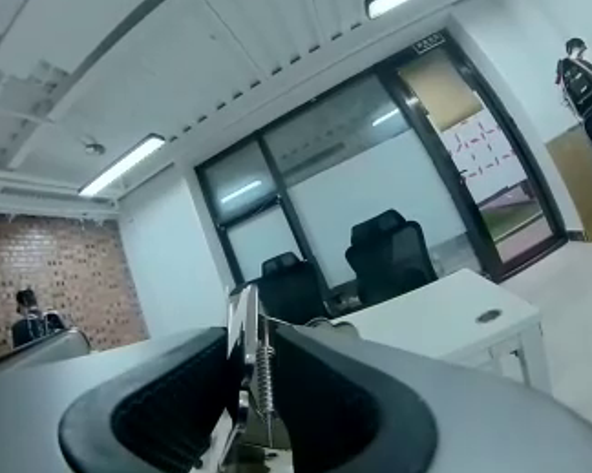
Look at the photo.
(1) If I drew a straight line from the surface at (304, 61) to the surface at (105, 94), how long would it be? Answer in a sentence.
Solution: My estimate is 6.5 feet.
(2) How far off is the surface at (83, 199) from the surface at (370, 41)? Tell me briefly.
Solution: Straight line: 12.3 feet.
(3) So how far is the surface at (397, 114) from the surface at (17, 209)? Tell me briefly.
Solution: About 13.5 feet apart.
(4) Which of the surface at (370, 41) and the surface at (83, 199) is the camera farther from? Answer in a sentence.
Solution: The surface at (83, 199) is further away.
